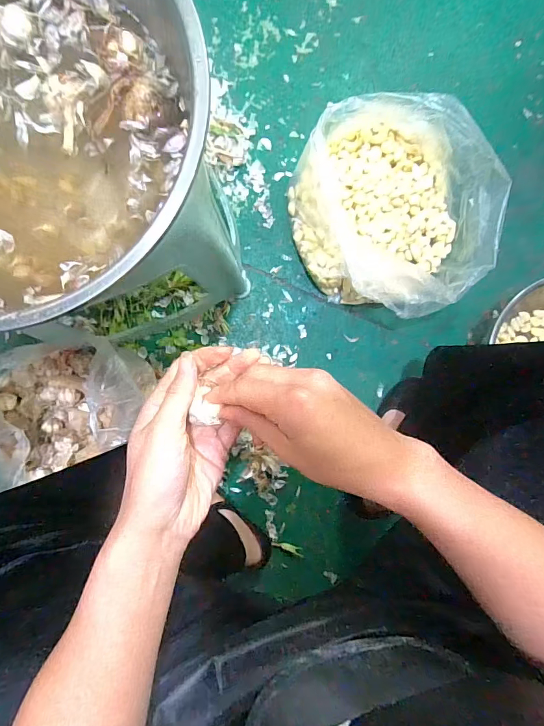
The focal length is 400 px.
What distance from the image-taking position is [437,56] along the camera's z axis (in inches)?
25.63

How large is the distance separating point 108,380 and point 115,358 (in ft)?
0.093

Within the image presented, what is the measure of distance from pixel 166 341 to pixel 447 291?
42.6 centimetres

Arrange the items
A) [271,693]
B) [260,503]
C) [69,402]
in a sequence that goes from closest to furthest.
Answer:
[271,693] < [69,402] < [260,503]

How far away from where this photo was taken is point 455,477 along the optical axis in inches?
10.51

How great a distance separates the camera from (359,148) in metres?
0.611

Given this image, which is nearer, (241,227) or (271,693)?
(271,693)

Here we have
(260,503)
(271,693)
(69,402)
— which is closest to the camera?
(271,693)

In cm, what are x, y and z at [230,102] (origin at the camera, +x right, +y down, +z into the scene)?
(-6.6, -41.5, 64.0)

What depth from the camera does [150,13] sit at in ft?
0.984

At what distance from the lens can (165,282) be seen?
630 millimetres

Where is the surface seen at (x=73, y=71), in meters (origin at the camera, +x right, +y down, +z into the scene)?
(-0.147, -0.215, 0.297)

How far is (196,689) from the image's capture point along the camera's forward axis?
0.316 metres

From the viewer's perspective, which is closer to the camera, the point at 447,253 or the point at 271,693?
the point at 271,693

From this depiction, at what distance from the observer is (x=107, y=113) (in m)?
0.301

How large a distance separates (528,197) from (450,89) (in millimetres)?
216

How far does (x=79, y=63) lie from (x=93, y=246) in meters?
0.131

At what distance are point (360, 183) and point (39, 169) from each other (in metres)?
0.454

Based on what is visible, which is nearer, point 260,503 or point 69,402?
point 69,402

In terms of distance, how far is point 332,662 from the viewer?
0.979ft

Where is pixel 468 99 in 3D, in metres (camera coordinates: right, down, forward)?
(0.314, -0.422, 0.644)

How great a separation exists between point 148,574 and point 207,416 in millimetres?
103

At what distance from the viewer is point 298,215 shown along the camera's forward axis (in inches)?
25.03
